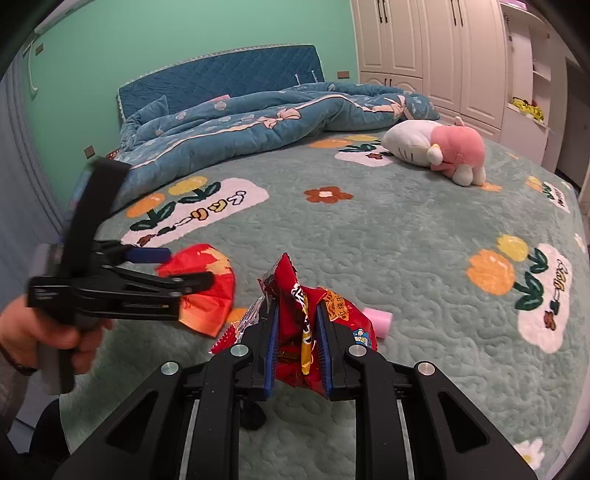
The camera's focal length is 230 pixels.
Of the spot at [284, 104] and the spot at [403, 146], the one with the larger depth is the spot at [284, 104].
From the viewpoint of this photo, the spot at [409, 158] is 47.1 cm away.
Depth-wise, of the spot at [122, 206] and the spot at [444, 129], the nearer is the spot at [444, 129].
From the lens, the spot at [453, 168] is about 38.9 cm away.
